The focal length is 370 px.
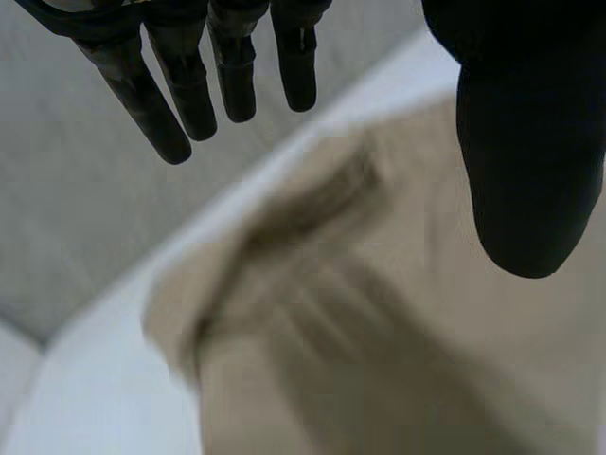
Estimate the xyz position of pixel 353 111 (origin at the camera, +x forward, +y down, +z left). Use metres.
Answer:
(0.681, -0.219, -0.091)

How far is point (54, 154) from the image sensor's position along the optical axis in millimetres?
592

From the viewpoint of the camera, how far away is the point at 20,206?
59.4cm

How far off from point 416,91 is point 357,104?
150 mm

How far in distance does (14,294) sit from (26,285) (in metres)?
0.023

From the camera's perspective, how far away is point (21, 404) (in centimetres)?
53.6

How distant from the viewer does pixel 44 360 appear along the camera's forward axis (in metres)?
0.627

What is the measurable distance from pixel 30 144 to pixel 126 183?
146mm

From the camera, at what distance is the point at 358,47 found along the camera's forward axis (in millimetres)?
759

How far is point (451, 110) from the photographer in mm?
469

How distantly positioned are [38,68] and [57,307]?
396 millimetres

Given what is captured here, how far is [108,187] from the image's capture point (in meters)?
0.638

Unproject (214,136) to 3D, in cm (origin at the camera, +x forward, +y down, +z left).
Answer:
(68.7, -17.3, 16.5)

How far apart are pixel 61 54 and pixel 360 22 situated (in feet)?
1.769

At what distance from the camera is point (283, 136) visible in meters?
0.743

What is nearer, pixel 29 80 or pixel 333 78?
pixel 29 80

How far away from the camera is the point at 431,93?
530mm

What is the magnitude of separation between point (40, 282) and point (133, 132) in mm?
306

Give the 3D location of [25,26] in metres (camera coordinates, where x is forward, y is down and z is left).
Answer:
(0.534, -0.296, 0.403)
